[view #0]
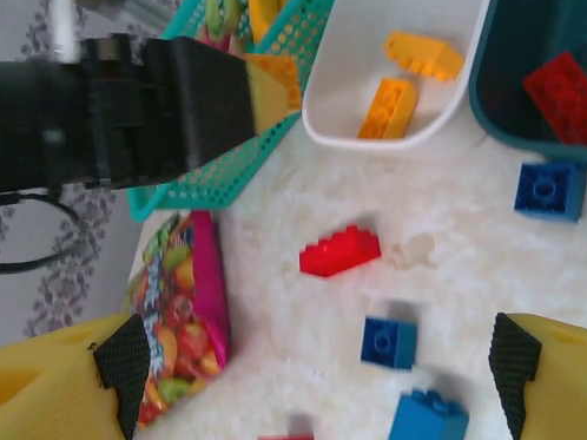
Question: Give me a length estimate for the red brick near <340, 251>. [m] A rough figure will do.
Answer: 0.07m

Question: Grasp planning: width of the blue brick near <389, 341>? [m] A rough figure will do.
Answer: 0.04m

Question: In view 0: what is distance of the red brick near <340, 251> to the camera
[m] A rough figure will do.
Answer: 0.37m

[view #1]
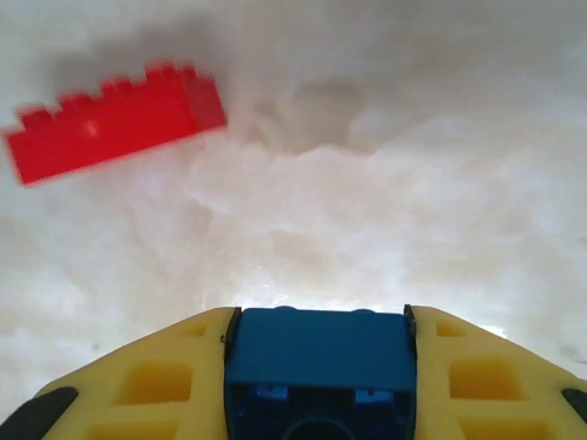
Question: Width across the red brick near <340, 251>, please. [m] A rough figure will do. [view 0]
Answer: 0.03m

